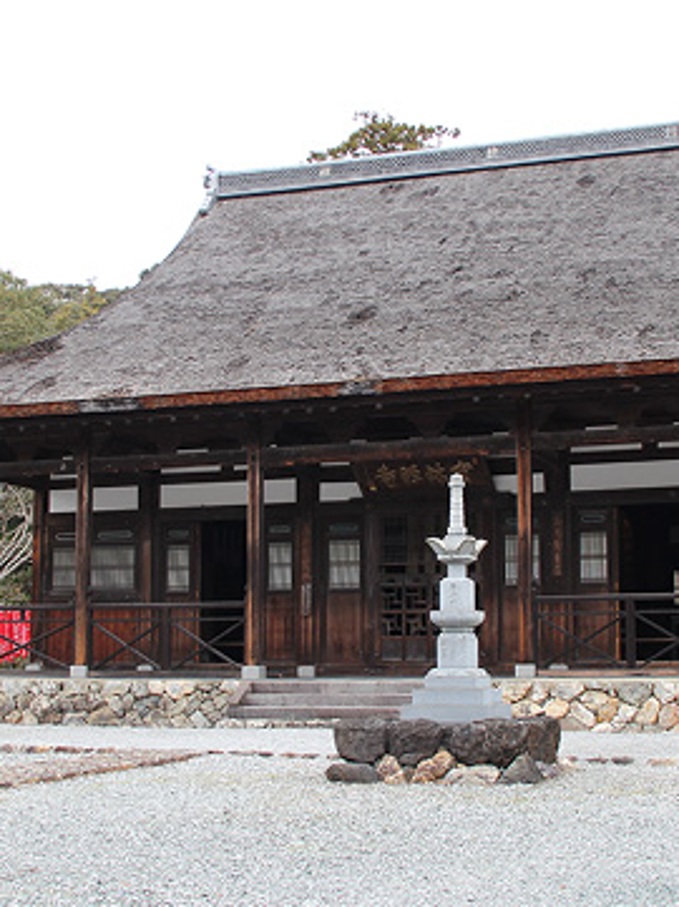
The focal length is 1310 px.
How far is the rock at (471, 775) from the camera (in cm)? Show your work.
Edges: (445, 775), (500, 775)
True size ~ 35.1 cm
Size in the image = 500 - 445 = 55 px
Depth = focal length * true size / size in the image = 1310 * 35.1 / 55 = 836.0 cm
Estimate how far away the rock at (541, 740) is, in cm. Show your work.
Edges: (545, 716), (545, 764)
True size ~ 32.3 cm
Size in the image = 764 - 716 = 48 px
Depth = focal length * true size / size in the image = 1310 * 32.3 / 48 = 881.5 cm
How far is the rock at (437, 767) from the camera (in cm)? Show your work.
Edges: (411, 782), (454, 758)
True size ~ 32.1 cm
Size in the image = sqrt((454 - 411)**2 + (782 - 758)**2) = 49 px
Depth = focal length * true size / size in the image = 1310 * 32.1 / 49 = 858.2 cm
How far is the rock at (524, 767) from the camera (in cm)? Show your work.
Edges: (499, 777), (544, 777)
True size ~ 29.3 cm
Size in the image = 544 - 499 = 45 px
Depth = focal length * true size / size in the image = 1310 * 29.3 / 45 = 853.0 cm
